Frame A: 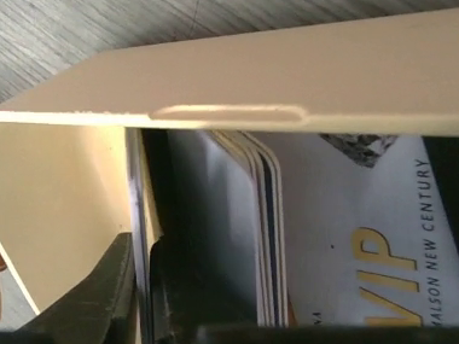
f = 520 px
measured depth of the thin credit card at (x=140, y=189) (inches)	4.3
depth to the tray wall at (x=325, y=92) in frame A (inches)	2.8
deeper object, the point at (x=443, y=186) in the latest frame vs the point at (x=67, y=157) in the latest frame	point at (x=67, y=157) in the latest frame
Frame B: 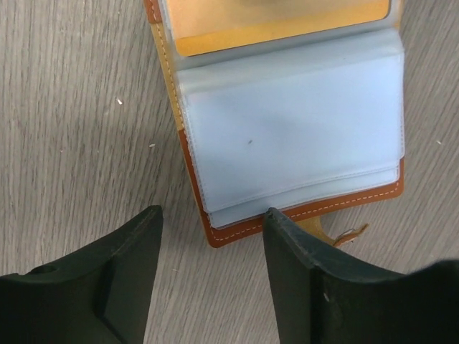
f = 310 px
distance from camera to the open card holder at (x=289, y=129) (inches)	5.3
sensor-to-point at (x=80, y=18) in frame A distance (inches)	5.5
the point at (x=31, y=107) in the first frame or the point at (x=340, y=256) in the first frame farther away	point at (x=340, y=256) in the first frame
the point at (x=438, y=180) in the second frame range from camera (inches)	6.9
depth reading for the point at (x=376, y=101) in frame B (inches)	5.4
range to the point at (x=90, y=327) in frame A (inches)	3.1
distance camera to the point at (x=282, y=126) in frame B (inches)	5.2
